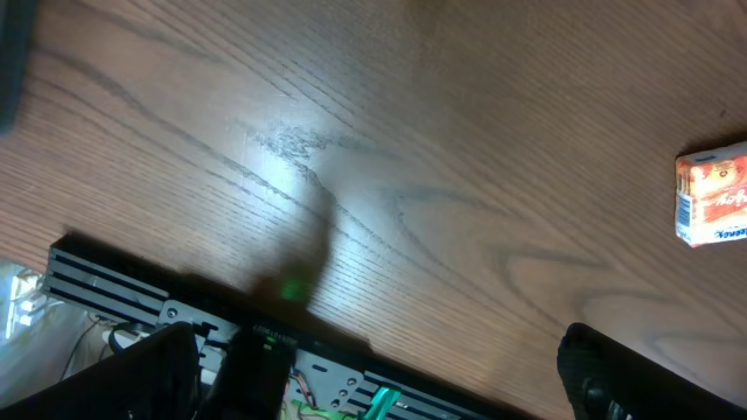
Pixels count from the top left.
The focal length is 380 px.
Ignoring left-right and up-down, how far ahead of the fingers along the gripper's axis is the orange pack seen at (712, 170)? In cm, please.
Roughly 19 centimetres.
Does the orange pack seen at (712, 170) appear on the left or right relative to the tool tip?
Right.
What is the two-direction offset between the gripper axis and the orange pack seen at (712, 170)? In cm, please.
25 centimetres right / 2 centimetres down.
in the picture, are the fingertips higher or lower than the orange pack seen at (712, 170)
Lower.
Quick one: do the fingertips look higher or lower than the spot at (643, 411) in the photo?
Higher.
